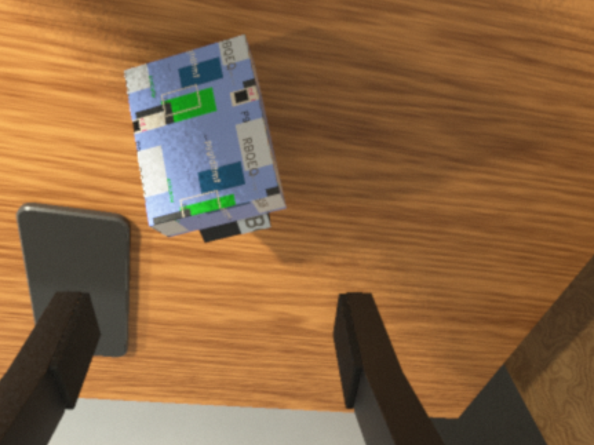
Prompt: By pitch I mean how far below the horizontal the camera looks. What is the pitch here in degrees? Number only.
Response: 53

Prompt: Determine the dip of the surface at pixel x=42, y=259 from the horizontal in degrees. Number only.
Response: 0

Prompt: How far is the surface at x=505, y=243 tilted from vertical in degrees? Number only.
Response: 90

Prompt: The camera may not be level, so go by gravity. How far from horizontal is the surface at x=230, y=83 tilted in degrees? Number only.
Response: 51

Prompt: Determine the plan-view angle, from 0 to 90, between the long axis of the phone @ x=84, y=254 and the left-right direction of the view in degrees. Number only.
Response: 76

